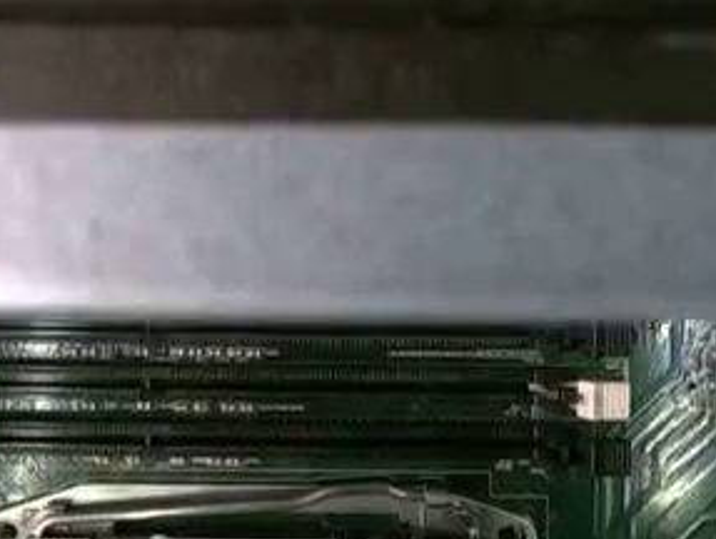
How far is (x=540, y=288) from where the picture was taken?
3.5cm

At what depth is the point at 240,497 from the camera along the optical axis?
182 millimetres

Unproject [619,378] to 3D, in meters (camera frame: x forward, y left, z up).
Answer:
(0.170, -0.044, -0.018)

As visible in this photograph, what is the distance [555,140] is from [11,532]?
0.568 feet

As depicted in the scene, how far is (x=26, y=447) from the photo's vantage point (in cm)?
18.2

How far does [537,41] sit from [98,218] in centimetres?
1.6

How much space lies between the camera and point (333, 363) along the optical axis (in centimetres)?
18.2

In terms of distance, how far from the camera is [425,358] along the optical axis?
18.2 cm

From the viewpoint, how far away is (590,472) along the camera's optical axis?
169 mm

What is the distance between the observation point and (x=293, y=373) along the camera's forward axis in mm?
182

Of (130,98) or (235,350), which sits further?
(235,350)

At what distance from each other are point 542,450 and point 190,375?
66mm

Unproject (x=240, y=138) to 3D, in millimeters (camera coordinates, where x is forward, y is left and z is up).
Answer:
(34, 4, 5)

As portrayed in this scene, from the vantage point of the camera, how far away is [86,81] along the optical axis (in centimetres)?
3.4

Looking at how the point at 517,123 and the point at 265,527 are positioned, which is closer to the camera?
the point at 517,123

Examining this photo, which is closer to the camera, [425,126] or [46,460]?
[425,126]

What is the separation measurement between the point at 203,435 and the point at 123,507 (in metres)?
0.020
